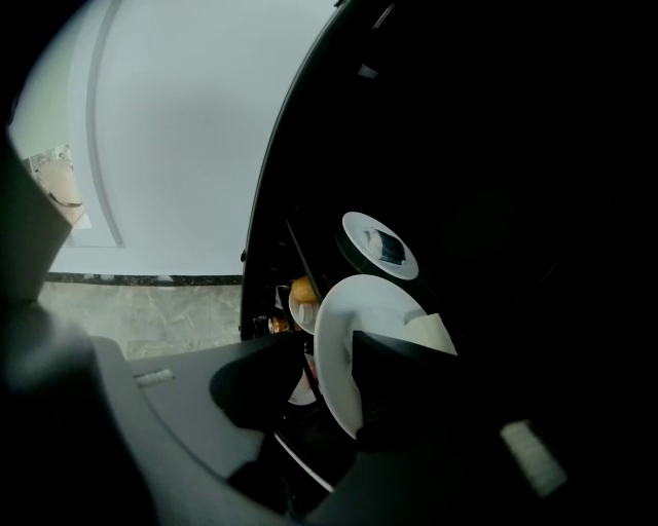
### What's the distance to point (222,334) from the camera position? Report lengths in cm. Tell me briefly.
The image puts point (222,334) at a depth of 56.2 centimeters.

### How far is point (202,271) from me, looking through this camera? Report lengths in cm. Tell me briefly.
The image puts point (202,271) at a depth of 59.3 centimeters.

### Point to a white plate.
(338,309)

